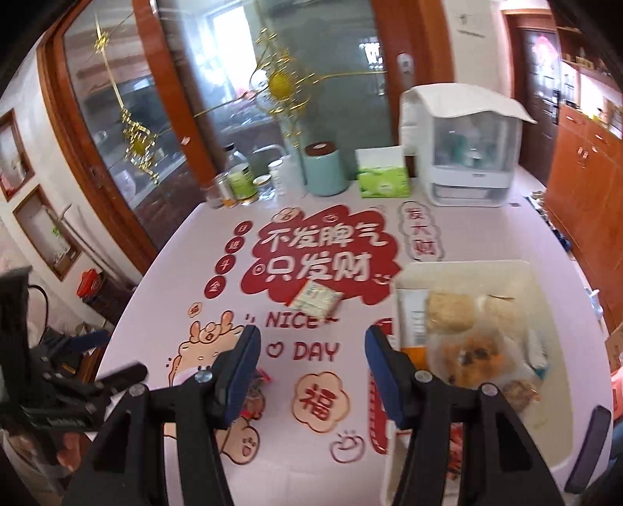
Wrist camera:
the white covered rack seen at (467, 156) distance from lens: 409 mm.
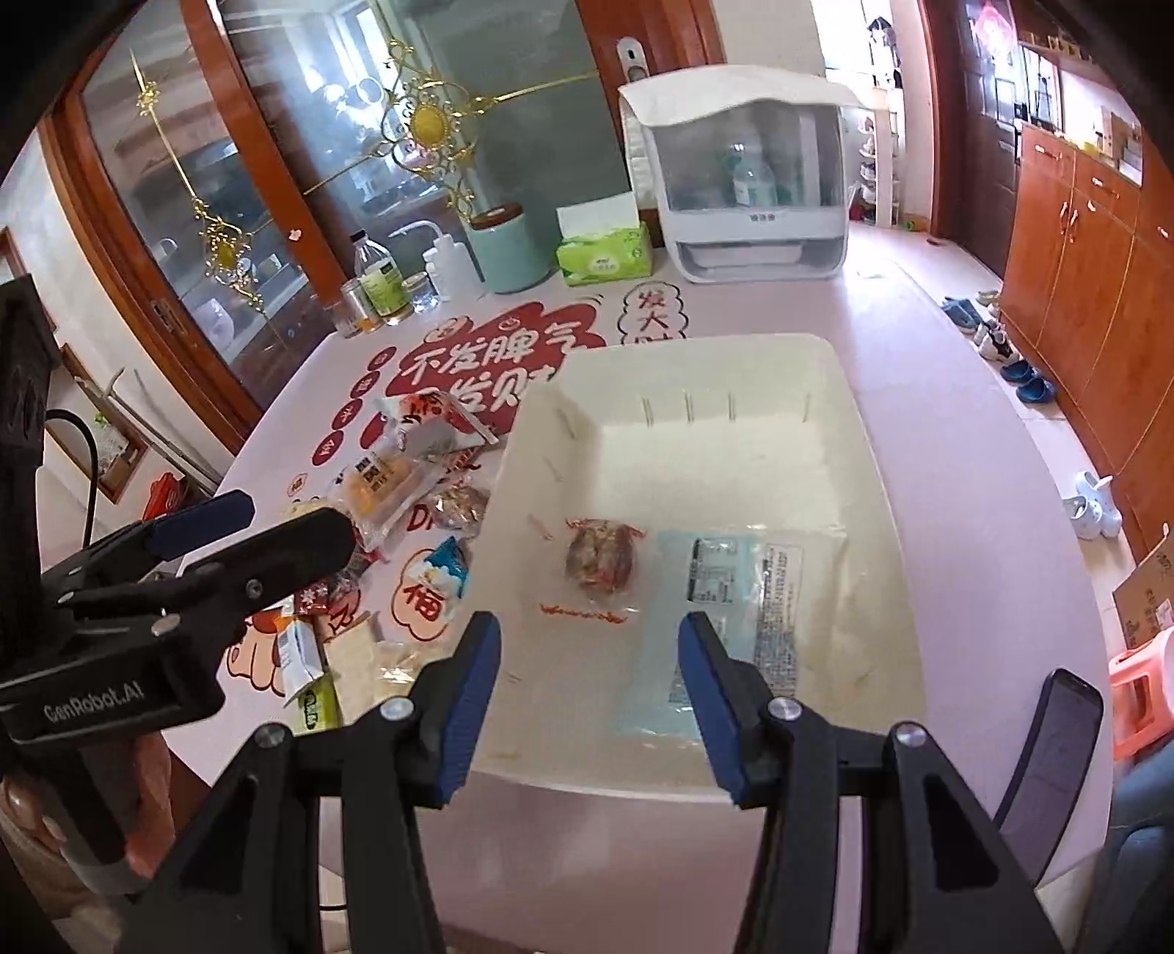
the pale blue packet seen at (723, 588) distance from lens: 265 mm.
